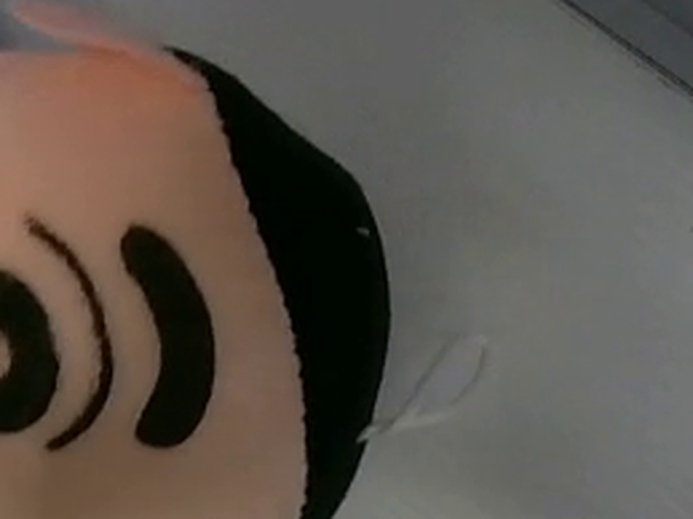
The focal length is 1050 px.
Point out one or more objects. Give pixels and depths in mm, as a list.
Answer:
- bench [603, 383]: 222 mm

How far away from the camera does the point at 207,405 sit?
0.146 m

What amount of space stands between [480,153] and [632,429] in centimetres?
6.7

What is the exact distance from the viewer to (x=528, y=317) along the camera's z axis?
0.743 feet

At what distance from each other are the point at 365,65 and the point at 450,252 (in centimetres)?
4.4

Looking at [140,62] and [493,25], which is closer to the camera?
[140,62]

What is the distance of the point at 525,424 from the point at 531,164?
55 mm

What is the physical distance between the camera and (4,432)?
13.9 centimetres

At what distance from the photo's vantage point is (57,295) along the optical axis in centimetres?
13.7

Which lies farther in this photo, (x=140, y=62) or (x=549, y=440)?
(x=549, y=440)

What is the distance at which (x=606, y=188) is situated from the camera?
0.223m

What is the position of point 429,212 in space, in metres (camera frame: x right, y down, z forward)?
(0.018, -0.010, 0.232)

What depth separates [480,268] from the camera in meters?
0.229

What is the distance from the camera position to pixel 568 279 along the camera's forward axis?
225mm

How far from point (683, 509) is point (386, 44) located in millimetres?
118

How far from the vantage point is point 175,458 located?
0.480 ft

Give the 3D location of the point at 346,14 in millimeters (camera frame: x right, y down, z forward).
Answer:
(0, -52, 235)
